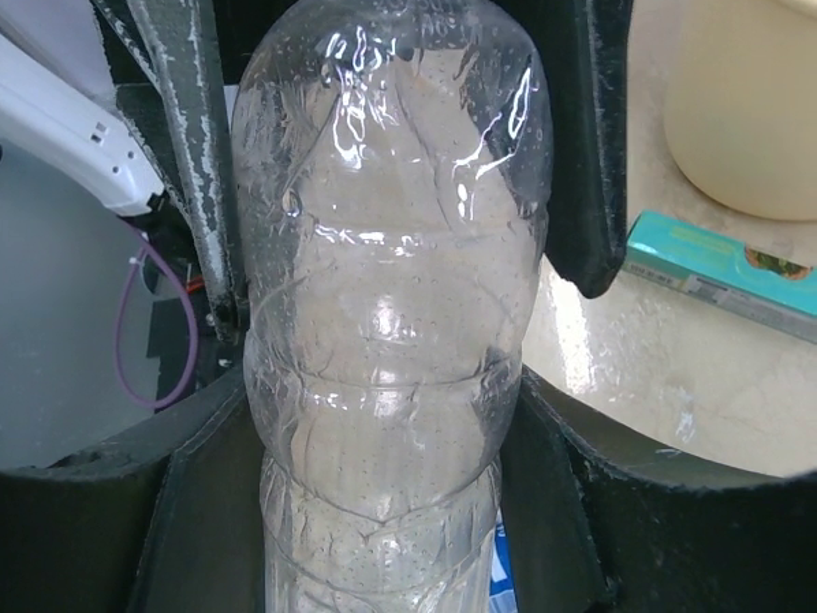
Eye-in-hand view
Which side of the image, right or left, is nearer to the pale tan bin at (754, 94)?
Right.
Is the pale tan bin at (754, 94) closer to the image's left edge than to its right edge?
No.
